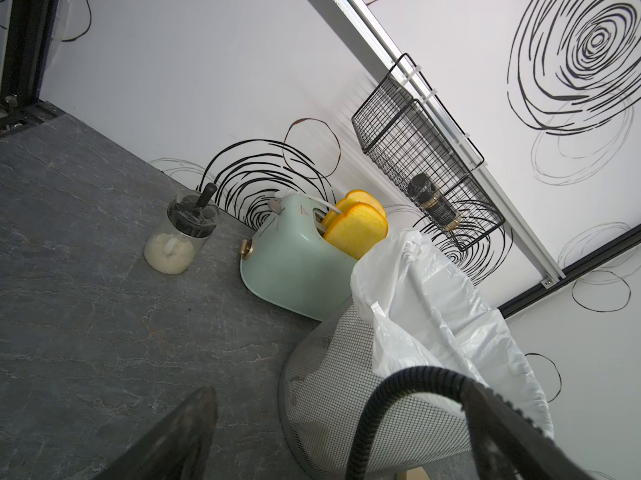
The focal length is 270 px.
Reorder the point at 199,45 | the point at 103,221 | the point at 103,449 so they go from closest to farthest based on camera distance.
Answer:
1. the point at 103,449
2. the point at 103,221
3. the point at 199,45

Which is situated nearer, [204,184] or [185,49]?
[185,49]

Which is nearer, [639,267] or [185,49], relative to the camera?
[185,49]

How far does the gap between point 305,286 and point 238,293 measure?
118 mm

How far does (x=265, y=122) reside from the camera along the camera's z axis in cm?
52.3

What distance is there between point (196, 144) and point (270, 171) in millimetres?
145

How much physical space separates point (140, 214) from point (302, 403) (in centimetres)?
36.8

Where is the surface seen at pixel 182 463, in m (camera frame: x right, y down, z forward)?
(-0.040, 0.060, 0.079)

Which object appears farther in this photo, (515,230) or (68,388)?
(515,230)

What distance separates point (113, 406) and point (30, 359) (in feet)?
0.277

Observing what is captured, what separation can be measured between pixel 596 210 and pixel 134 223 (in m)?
1.012

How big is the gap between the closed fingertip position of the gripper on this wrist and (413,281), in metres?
0.195

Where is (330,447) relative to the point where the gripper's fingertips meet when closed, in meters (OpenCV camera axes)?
(0.007, 0.197, 0.244)

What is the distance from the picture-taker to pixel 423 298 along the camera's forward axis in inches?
10.01

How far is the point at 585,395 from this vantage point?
616mm

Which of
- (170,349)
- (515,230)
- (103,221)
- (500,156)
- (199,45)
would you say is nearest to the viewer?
(170,349)

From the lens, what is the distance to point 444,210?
43.1 centimetres

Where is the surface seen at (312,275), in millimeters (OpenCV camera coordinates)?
(-12, 56, 452)

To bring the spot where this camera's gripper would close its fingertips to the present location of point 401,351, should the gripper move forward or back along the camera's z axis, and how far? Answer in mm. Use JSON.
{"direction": "forward", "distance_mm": 138}

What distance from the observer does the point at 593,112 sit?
1.659ft

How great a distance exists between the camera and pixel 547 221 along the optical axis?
65.6 centimetres

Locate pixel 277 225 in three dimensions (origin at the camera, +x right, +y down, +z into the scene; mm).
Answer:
(-68, -21, 438)

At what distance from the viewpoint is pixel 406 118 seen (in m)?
0.481

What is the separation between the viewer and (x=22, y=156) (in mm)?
382

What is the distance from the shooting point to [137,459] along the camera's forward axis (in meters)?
0.063

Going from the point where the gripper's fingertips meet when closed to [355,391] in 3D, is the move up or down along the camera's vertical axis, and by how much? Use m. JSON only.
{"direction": "down", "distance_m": 0.113}

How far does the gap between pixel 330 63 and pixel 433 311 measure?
0.423 m
